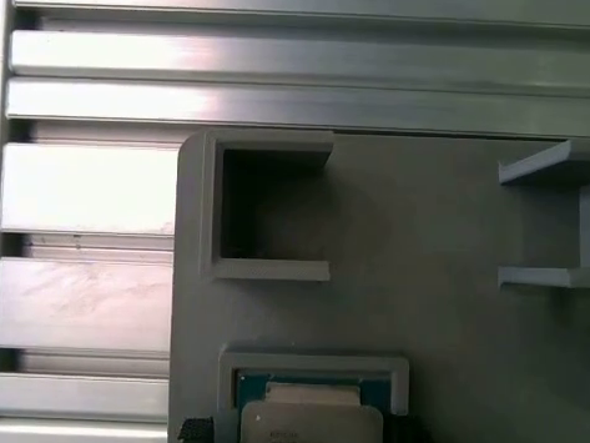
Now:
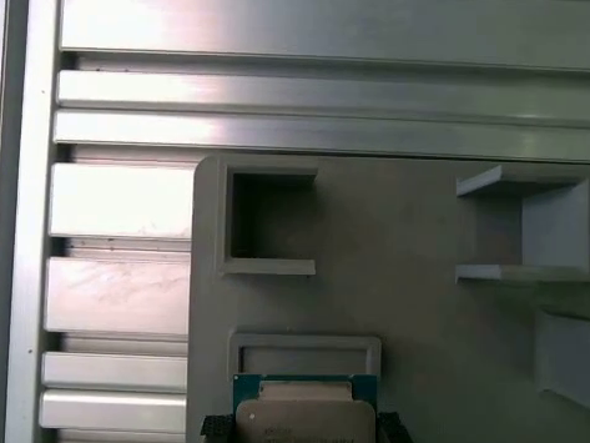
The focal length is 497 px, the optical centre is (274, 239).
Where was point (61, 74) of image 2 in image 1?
[15, 34]
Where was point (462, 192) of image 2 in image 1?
[507, 179]
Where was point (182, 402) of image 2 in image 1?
[162, 433]
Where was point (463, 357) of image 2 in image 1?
[506, 381]
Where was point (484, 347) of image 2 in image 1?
[532, 368]
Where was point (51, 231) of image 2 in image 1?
[2, 225]
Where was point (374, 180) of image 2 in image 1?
[398, 163]
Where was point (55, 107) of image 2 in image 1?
[8, 75]
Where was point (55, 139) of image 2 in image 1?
[7, 113]
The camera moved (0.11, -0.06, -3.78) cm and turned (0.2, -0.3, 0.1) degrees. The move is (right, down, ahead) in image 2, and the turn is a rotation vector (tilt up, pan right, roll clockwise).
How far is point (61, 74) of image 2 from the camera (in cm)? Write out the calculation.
Same point in image 1: (15, 34)
Lens distortion: small
With the camera's turn undone = (15, 34) rotated by (-0.2, 0.3, -0.1) degrees = (18, 37)
Disparity in x = 18 - 61 = -43 px
Pixels from centre = 18 - 274 = -256 px
Depth = (focal length · move right - pixels from centre · move ahead) / disparity = (497 · 0.11 - (-256) · (-3.78)) / (-43) = (54.67 - 967.68) / (-43) = -913.01 / (-43) = 21.2 cm
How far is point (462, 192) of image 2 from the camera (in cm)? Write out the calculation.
Same point in image 1: (507, 179)
Lens distortion: small
With the camera's turn undone = (507, 179) rotated by (-0.2, 0.3, -0.1) degrees = (510, 180)
Disparity in x = 510 - 462 = 48 px
Pixels from centre = 510 - 274 = 236 px
Depth = (focal length · move right - pixels from centre · move ahead) / disparity = (497 · 0.11 - 236 · (-3.78)) / 48 = (54.67 - (-892.08)) / 48 = 946.75 / 48 = 19.7 cm
